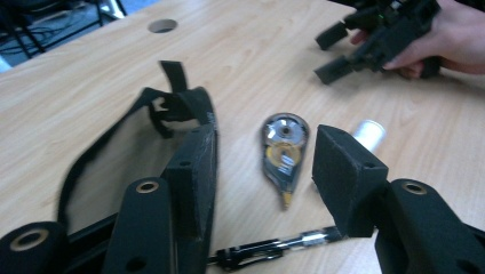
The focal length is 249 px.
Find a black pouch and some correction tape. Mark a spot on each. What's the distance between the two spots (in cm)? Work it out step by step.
Black pouch: pixel (173, 121), depth ≈ 24.8 cm
Correction tape: pixel (283, 152), depth ≈ 23.4 cm
Difference across the image ≈ 11.1 cm
Depth difference = 24.8 − 23.4 = 1.4 cm
Total distance = √(difference across the image² + depth difference²) = √(11.1² + 1.4²) = 11.2 cm
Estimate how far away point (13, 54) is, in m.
1.433
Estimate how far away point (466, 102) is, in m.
0.290
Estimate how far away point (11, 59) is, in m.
1.394
